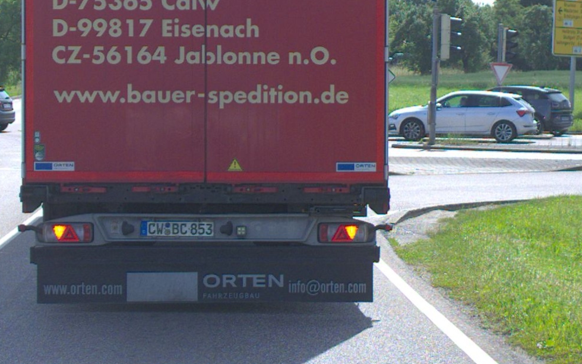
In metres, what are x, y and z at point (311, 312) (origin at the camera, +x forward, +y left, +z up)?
(14.65, -0.15, -0.93)

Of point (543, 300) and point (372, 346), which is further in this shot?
point (543, 300)

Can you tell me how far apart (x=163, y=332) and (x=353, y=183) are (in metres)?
1.73

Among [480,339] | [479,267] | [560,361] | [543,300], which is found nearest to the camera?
[560,361]

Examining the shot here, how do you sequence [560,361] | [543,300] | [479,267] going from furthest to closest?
[479,267]
[543,300]
[560,361]

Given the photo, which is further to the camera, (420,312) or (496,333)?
(420,312)

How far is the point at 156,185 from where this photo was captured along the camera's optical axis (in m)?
14.0

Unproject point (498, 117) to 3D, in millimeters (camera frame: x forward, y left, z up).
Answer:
(58676, -5979, 1831)

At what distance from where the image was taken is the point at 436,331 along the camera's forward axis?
13489mm

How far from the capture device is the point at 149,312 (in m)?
14.2

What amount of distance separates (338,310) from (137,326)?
73.7 inches

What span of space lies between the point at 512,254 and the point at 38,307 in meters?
5.97

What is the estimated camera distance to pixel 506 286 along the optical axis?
53.2 ft

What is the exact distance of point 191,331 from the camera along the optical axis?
43.5 feet

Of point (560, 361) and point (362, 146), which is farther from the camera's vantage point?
point (362, 146)

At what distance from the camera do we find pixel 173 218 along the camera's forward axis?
1610cm

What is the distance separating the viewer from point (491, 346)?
42.0 ft

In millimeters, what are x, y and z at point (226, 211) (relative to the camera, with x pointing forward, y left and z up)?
(16159, 512, -233)

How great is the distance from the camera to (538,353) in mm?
12453

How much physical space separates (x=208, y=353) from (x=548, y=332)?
2.33 m

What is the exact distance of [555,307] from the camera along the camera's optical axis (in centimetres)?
1420

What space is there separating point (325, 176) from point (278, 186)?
1.11 feet

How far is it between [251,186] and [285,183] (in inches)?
9.2
